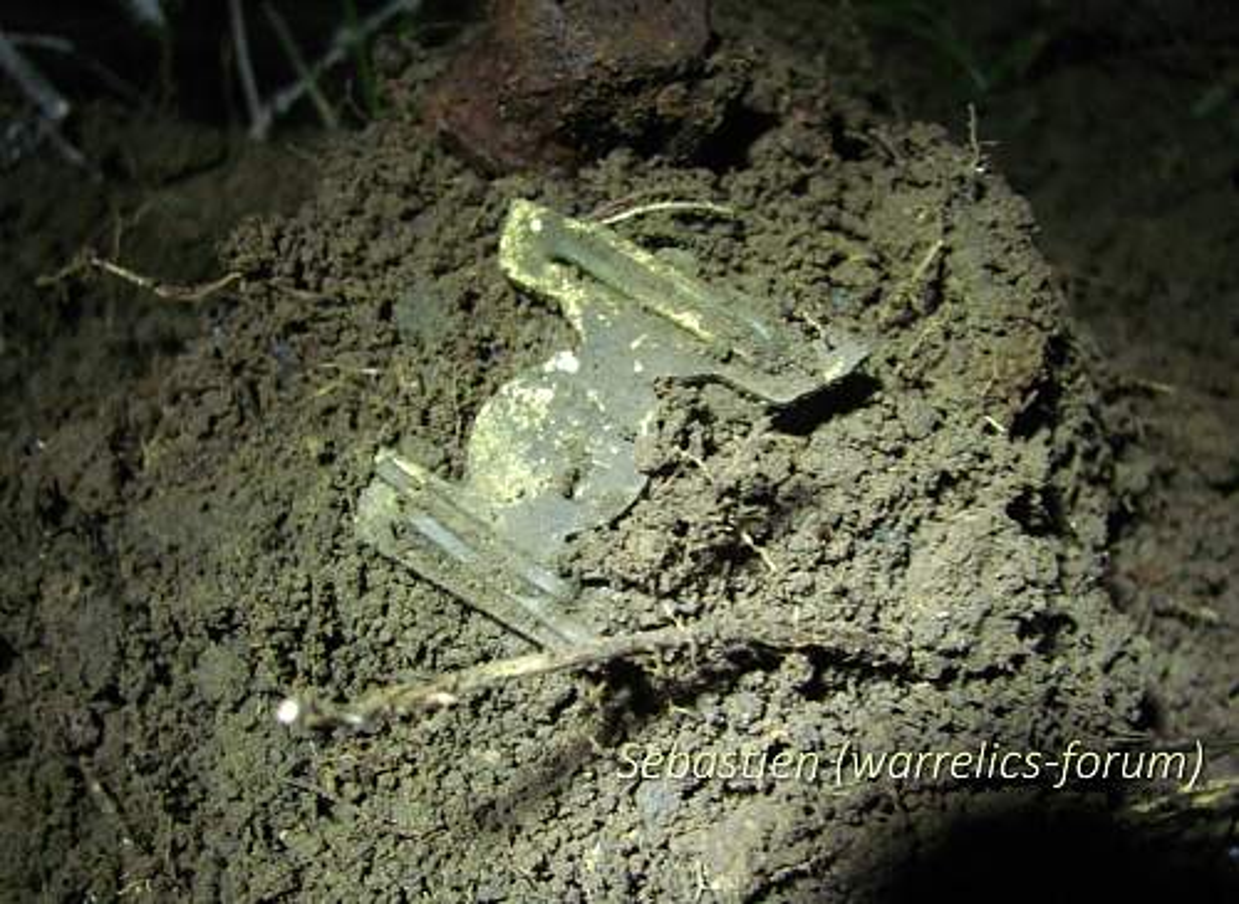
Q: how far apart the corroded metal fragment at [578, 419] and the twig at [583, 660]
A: roughly 34 mm
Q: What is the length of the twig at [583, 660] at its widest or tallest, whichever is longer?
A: roughly 83 mm
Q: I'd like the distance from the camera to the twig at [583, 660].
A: roughly 226 mm
